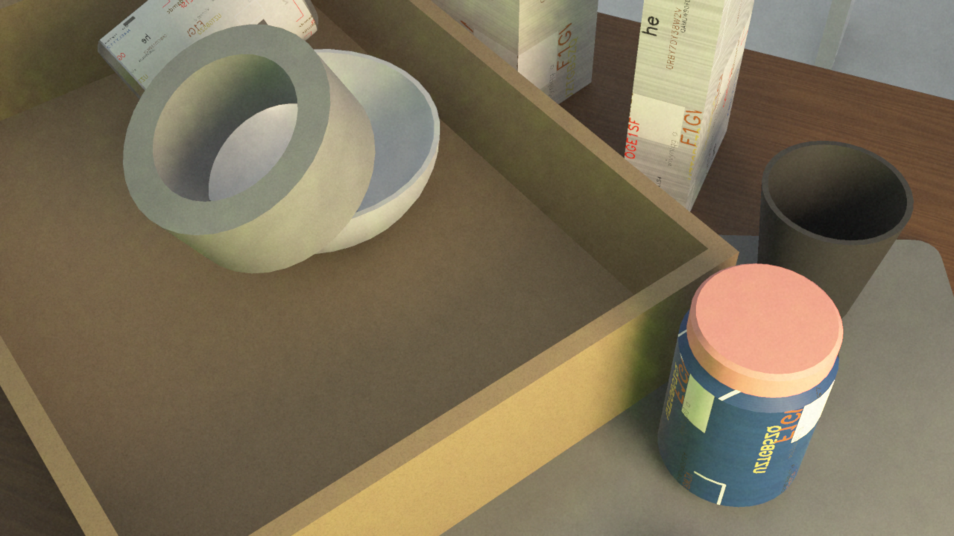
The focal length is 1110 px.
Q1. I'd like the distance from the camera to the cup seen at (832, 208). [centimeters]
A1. 58.0 cm

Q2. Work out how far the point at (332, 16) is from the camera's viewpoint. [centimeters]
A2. 74.4 cm

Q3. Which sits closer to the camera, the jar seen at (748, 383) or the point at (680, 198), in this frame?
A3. the jar seen at (748, 383)

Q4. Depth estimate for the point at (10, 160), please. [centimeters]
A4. 66.1 cm

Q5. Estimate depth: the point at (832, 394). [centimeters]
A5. 54.9 cm

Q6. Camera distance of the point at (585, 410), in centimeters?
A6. 51.5 cm

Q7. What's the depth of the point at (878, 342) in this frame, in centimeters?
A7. 57.0 cm

